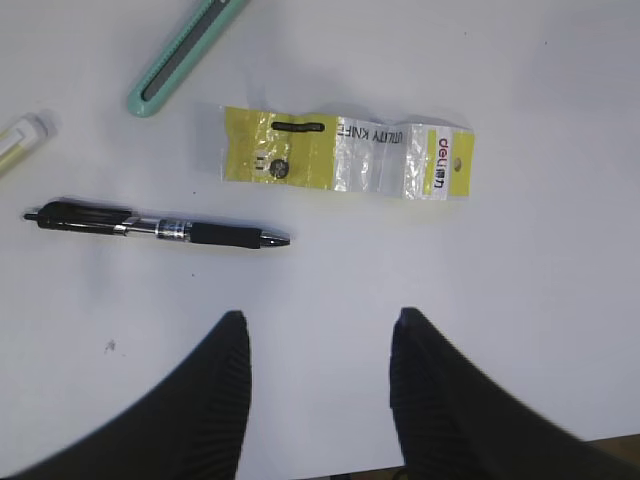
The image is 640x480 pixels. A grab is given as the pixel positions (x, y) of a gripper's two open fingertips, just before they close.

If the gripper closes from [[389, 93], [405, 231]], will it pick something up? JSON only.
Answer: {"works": true}

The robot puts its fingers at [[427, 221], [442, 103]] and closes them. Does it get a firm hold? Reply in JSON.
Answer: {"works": true}

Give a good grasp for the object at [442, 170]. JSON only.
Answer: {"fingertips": [[416, 103], [435, 219]]}

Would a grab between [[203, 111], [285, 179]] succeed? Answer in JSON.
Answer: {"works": false, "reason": "slips"}

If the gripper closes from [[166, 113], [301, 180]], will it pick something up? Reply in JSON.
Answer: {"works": false, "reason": "slips"}

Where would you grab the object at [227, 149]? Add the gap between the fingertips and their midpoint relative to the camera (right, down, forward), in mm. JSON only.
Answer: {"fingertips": [[241, 197], [248, 92]], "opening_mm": 57, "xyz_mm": [-42, -41, 266]}

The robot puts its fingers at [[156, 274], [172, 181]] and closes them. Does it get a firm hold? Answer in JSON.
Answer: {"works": true}

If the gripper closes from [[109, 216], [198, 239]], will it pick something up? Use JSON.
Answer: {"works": false, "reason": "too_narrow"}

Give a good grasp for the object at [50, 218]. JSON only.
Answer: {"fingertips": [[158, 258], [162, 198]]}

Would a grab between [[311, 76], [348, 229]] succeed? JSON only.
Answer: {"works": true}

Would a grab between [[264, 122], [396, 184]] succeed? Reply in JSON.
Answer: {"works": false, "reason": "slips"}

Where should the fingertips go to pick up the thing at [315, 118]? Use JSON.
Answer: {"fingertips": [[313, 99], [349, 209]]}

